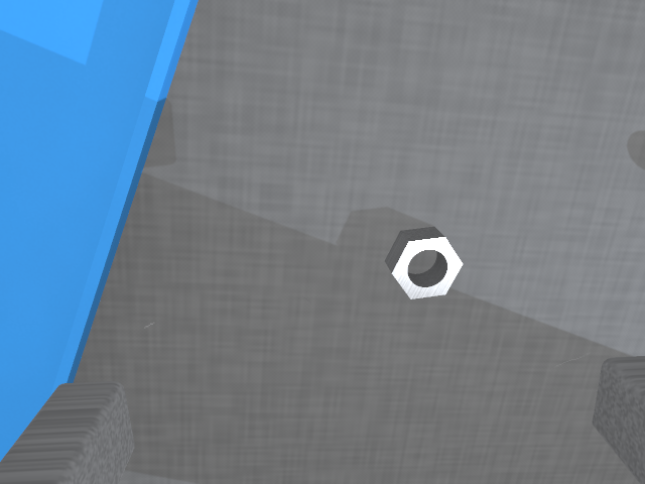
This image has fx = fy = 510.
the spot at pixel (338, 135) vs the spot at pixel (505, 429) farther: The spot at pixel (505, 429).
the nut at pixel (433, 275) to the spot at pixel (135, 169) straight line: 9.4 cm.
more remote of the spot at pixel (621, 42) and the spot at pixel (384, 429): The spot at pixel (384, 429).
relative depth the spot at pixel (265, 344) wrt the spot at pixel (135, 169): 3.7 cm.
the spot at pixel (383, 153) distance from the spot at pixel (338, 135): 1.5 cm.
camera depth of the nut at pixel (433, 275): 16.2 cm.
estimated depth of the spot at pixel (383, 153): 15.2 cm.
